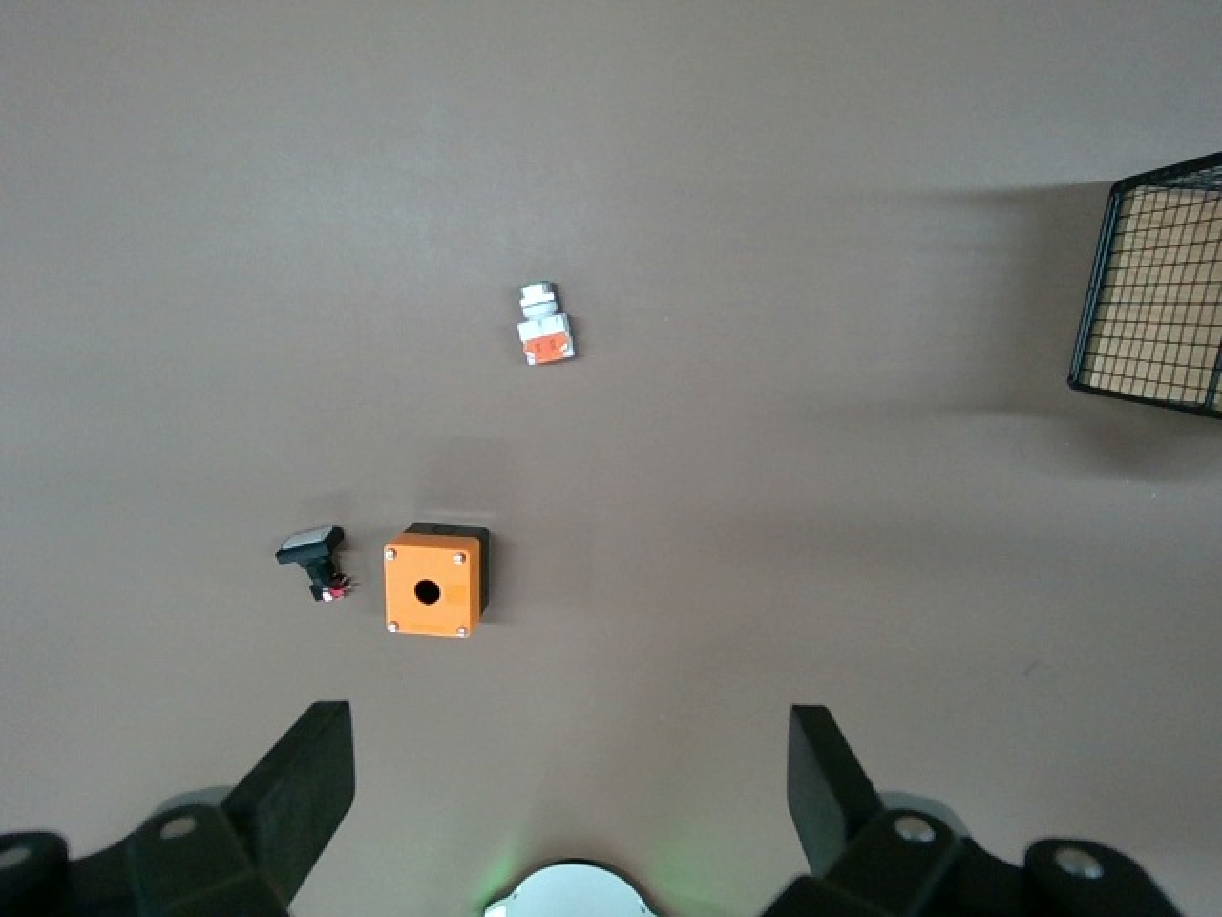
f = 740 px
What width must the gripper clear to close on the orange box near (434, 562), in mm?
It's about 81 millimeters across.
Looking at this photo, what's the depth of the orange box near (434, 562), in mm?
Roughly 600 millimeters.
